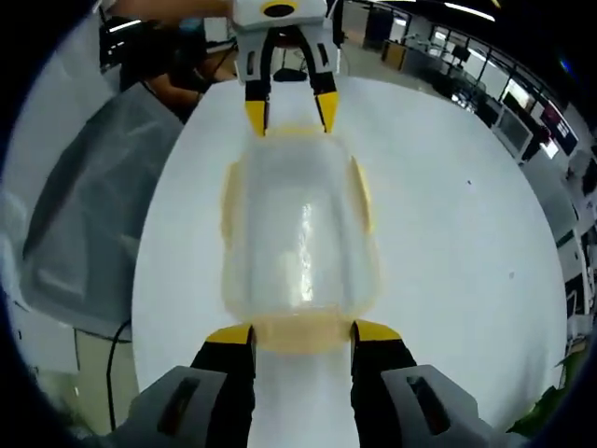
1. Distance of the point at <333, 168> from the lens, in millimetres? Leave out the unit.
276
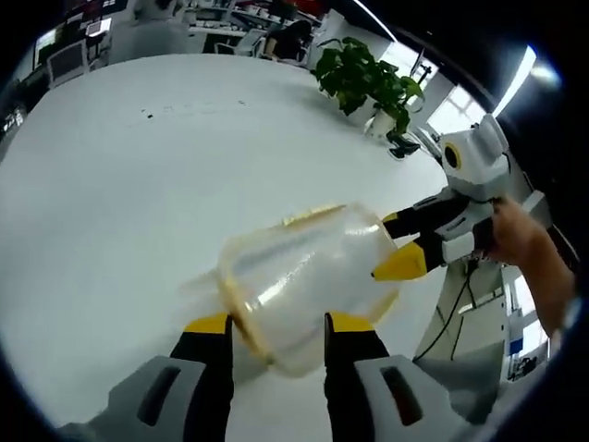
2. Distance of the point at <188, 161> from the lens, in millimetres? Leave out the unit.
232
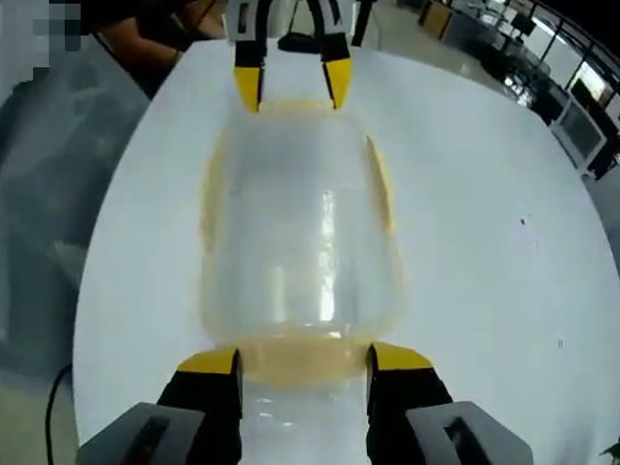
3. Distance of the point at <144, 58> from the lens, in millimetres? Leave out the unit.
492
